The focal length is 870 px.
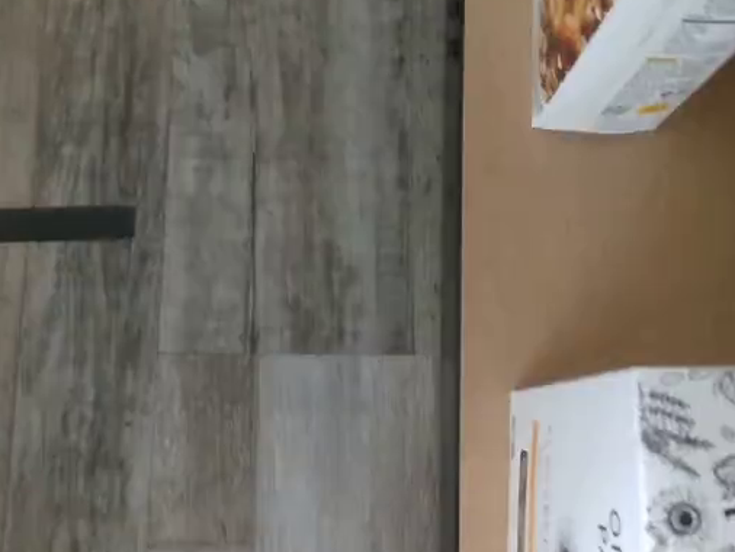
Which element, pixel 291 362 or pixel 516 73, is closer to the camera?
pixel 516 73

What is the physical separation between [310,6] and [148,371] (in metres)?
0.222

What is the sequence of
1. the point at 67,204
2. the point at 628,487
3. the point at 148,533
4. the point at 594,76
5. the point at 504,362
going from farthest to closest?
the point at 67,204
the point at 148,533
the point at 504,362
the point at 594,76
the point at 628,487

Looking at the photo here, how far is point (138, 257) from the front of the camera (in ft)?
1.548

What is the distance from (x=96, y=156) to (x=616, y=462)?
13.84 inches

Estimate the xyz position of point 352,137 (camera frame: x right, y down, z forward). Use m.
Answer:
(-0.008, -0.077, 0.487)

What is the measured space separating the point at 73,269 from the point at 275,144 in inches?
5.00

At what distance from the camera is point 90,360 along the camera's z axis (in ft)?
1.516

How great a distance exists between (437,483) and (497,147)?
0.176 m

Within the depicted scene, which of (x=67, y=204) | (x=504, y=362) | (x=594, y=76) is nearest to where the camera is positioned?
(x=594, y=76)

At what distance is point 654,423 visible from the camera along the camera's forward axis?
0.209 m

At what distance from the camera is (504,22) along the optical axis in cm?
42.1

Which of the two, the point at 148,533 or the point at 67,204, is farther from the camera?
the point at 67,204

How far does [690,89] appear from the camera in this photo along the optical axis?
0.356 m

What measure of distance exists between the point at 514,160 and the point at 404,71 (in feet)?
0.378

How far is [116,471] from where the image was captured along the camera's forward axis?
45.3cm

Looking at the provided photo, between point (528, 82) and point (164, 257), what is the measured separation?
0.210 m

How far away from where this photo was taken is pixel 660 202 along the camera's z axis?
0.404 metres

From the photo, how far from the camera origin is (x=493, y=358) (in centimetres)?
39.4

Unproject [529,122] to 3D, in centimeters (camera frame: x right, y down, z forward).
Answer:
(7.6, -7.2, 41.2)

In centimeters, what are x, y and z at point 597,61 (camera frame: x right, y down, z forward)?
(8.6, -8.0, 32.8)

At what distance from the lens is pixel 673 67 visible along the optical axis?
33.0cm

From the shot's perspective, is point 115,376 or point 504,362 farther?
point 115,376
